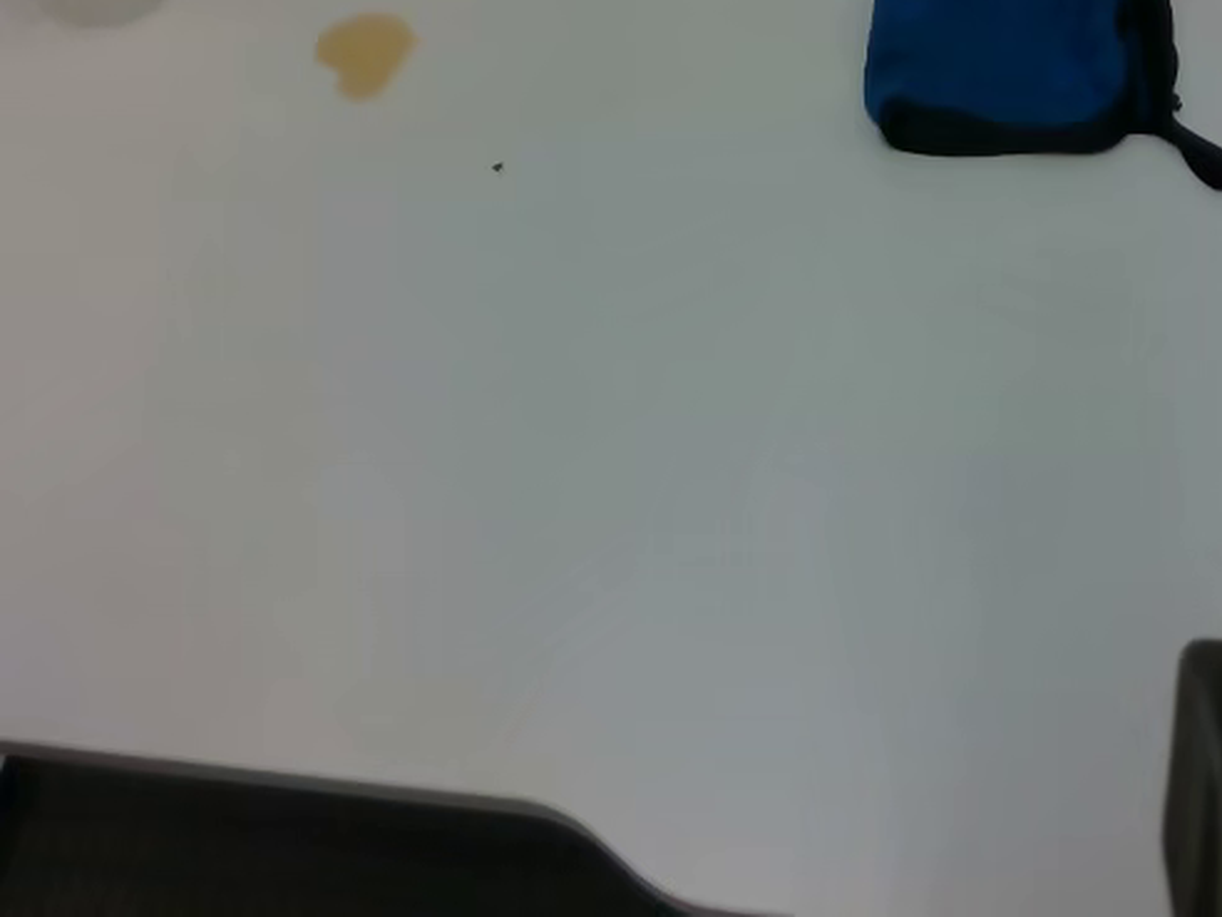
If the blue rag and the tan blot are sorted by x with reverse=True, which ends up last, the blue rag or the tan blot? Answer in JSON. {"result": "the tan blot"}
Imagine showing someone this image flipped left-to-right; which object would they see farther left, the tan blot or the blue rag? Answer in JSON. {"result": "the blue rag"}
